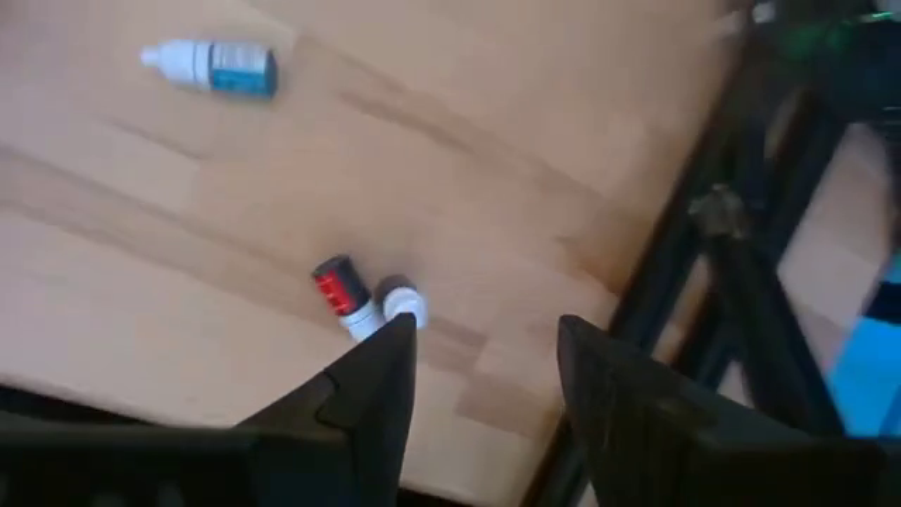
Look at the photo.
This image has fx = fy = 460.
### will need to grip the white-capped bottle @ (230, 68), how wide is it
~19mm

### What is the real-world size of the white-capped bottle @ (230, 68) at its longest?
~53mm

